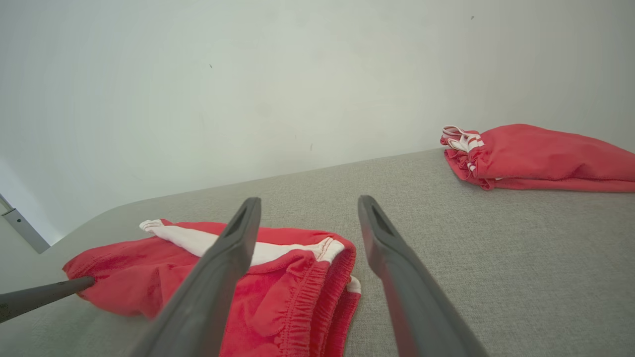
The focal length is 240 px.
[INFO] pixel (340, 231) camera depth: 0.284 metres
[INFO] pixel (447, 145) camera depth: 0.413 metres
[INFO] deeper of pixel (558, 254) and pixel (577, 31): pixel (577, 31)
